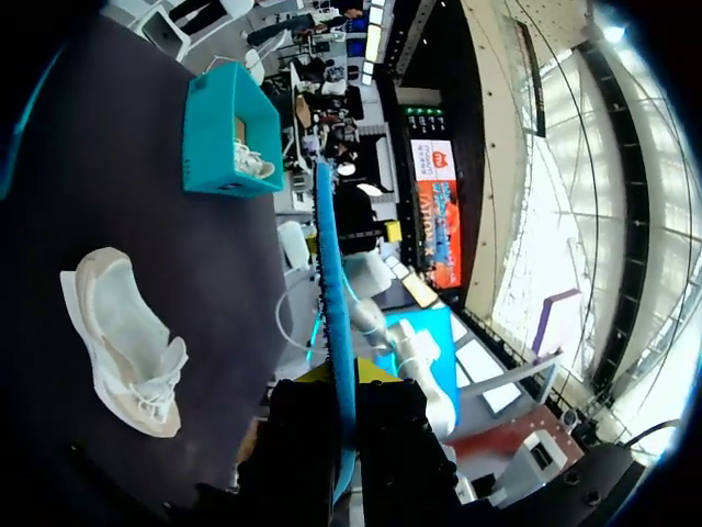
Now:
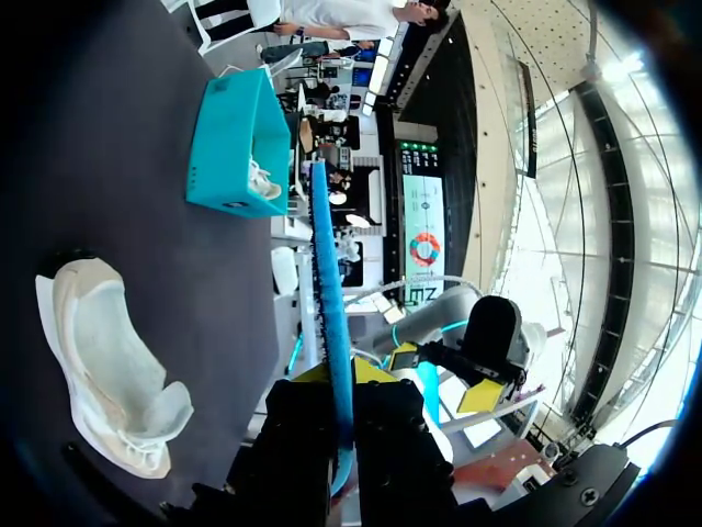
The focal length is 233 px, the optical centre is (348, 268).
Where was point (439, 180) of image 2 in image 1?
[447, 143]
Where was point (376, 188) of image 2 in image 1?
[385, 155]
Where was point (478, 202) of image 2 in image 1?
[489, 163]
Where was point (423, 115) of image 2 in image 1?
[425, 80]
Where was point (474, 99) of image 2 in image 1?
[475, 59]
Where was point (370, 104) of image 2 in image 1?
[369, 73]
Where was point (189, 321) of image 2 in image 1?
[197, 297]
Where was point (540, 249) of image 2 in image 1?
[555, 210]
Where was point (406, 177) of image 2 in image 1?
[414, 142]
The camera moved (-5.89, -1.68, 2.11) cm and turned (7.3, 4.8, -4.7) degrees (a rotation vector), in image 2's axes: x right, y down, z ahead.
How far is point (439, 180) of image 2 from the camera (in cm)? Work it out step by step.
In image 1: (447, 143)
Lens distortion: too large to triangulate
Depth by eye ~ 640.2 cm
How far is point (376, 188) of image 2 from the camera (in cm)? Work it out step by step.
In image 1: (385, 155)
Lens distortion: too large to triangulate
Depth by eye ~ 680.8 cm
